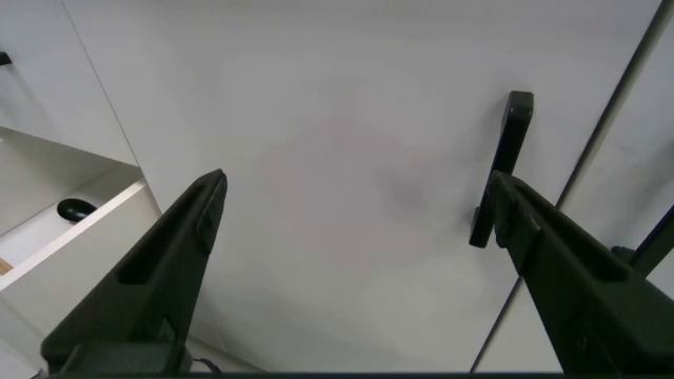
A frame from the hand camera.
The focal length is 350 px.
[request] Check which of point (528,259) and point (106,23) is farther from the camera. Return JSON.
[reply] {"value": "point (106,23)"}
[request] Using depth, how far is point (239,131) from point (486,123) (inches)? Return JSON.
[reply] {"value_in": 7.5}
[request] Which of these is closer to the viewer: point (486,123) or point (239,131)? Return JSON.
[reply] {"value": "point (486,123)"}
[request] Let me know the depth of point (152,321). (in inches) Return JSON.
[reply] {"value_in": 2.7}
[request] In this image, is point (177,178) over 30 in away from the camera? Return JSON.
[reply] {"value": false}
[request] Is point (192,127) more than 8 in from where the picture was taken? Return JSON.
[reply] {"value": true}
